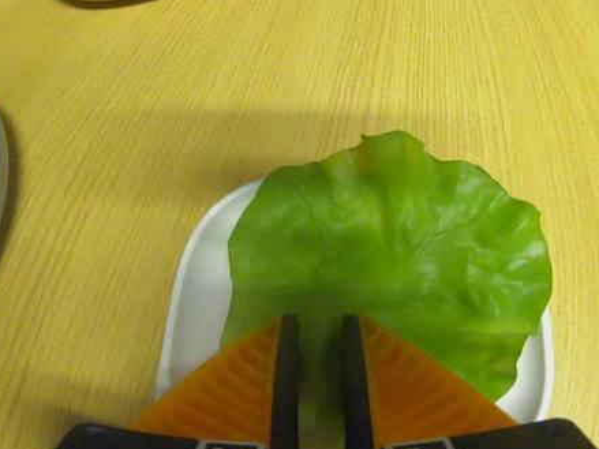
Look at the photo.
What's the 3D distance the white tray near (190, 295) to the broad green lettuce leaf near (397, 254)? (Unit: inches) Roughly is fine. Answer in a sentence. The distance is about 3 inches.
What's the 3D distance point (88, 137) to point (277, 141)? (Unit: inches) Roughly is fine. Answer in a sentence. The distance is about 4 inches.
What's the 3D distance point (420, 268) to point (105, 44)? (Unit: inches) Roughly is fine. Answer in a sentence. The distance is about 10 inches.
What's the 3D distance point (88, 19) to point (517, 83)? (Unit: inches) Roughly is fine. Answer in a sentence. The distance is about 12 inches.
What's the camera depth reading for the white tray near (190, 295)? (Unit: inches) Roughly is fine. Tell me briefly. About 7 inches from the camera.
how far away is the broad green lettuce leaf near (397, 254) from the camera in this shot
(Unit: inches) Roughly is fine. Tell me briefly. 6 inches from the camera.
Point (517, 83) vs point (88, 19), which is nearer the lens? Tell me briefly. Going with point (517, 83).
